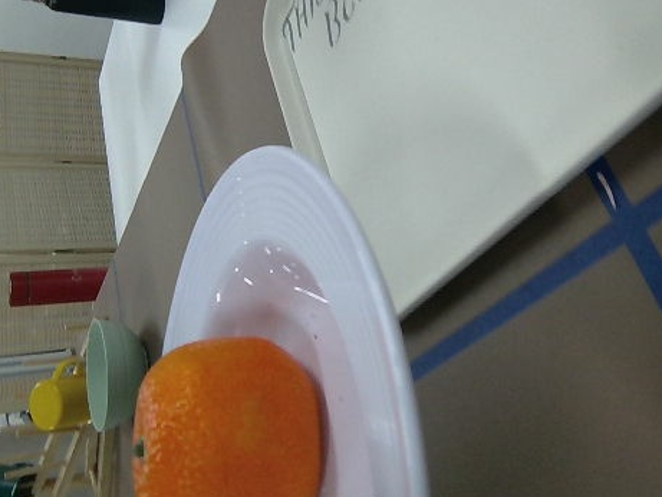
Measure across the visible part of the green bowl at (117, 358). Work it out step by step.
Physical size ~ 11.7 cm
Edges: (117, 323), (117, 424)
Size in pixels = 424 - 323 = 101 px
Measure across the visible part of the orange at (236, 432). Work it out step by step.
Physical size ~ 5.8 cm
Edges: (134, 432), (320, 432)
Size in pixels = 320 - 134 = 186 px
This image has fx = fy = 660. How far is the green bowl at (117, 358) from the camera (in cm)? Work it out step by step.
Distance from the camera = focal length * physical size / size in pixels = 660 * 11.7 / 101 = 76.5 cm
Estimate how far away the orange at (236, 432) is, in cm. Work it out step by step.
Distance from the camera = focal length * physical size / size in pixels = 660 * 5.8 / 186 = 20.6 cm
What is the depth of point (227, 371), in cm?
20.5
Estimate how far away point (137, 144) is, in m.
1.333
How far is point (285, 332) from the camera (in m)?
0.224
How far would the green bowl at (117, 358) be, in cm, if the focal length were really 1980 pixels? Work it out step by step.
Distance from the camera = focal length * physical size / size in pixels = 1980 * 11.7 / 101 = 229.4 cm
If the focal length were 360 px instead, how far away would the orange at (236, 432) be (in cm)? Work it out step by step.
Distance from the camera = focal length * physical size / size in pixels = 360 * 5.8 / 186 = 11.2 cm
